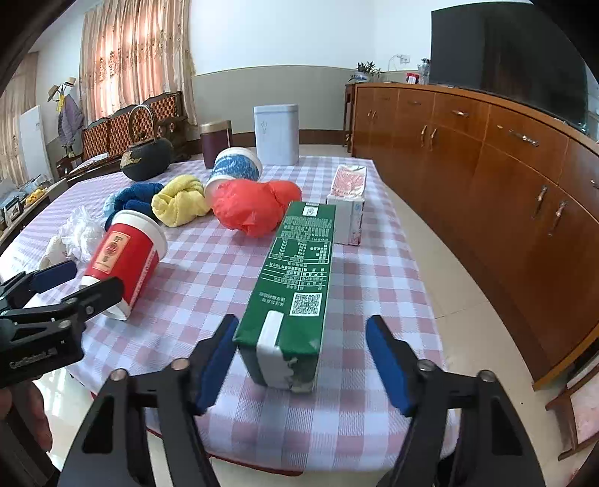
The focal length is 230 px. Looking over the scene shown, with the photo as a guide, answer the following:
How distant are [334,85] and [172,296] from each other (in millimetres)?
2716

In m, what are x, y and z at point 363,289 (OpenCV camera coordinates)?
(0.050, 0.025, 0.183)

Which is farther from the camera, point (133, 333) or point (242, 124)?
point (242, 124)

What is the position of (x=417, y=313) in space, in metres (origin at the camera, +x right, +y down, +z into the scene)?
(0.090, 0.043, 0.161)

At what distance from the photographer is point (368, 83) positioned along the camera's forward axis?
1.425 metres

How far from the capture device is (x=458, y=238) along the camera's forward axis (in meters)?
0.893

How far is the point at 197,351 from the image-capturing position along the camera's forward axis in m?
0.078

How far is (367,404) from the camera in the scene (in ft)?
0.364

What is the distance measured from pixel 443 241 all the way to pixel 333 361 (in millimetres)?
1129

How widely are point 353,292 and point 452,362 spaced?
62.9 centimetres

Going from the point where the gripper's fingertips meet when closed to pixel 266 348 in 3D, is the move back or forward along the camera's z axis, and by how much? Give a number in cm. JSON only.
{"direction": "back", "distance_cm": 4.0}

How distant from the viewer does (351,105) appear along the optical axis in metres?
1.887

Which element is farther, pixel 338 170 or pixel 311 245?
pixel 338 170

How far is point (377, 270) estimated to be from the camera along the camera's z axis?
200mm

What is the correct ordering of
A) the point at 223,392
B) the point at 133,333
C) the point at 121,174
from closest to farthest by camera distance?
the point at 223,392 → the point at 133,333 → the point at 121,174

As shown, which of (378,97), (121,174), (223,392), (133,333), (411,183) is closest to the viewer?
(223,392)

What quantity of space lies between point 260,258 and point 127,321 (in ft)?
0.456

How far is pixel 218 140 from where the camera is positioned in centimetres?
40.6

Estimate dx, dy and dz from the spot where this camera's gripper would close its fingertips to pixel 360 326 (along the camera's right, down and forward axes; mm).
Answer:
(41, 12, 26)

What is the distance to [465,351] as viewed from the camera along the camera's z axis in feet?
1.854

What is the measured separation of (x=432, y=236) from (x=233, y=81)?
2426 millimetres

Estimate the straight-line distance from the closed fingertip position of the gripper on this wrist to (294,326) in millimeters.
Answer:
35

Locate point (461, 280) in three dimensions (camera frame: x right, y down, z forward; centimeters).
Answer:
(68.5, 9.5, 81.3)

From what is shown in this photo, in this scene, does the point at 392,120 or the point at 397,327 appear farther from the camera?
the point at 392,120

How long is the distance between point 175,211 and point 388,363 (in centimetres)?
27.1

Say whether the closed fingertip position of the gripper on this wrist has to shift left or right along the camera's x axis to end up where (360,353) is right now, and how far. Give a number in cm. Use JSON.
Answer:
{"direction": "right", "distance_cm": 3.7}

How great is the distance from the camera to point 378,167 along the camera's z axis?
1620 mm
